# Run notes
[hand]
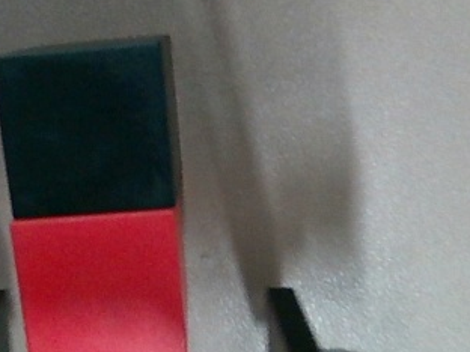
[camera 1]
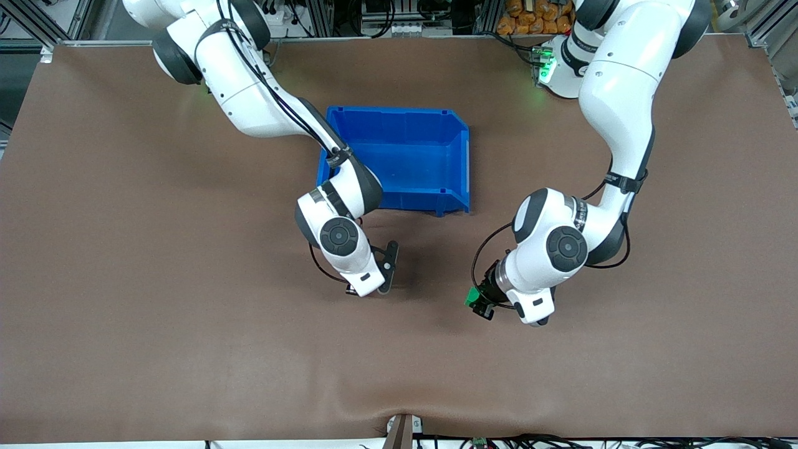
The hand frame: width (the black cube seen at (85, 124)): 0.034 m.
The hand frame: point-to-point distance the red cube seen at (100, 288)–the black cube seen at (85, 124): 0.035 m.
